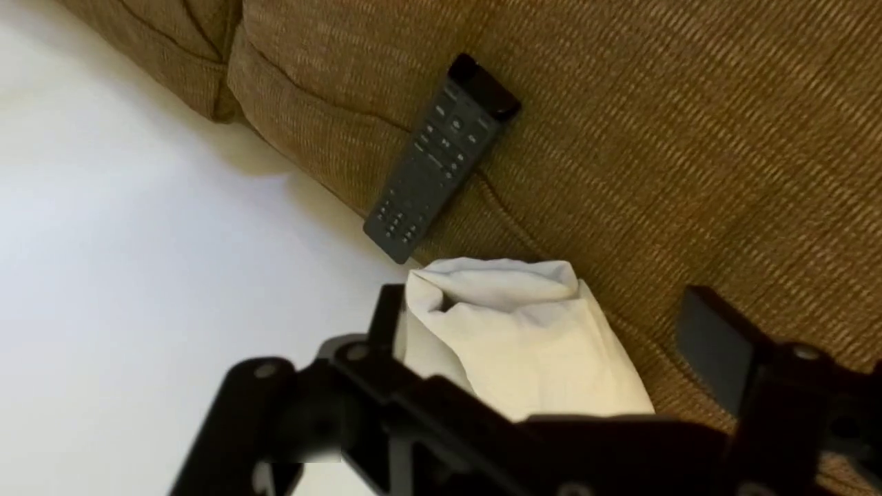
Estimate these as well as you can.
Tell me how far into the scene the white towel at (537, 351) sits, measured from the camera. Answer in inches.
10.6 in
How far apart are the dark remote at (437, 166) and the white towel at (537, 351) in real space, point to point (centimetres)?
13.3 cm
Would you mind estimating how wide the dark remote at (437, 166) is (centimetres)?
4.4 cm
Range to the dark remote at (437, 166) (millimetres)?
325 mm
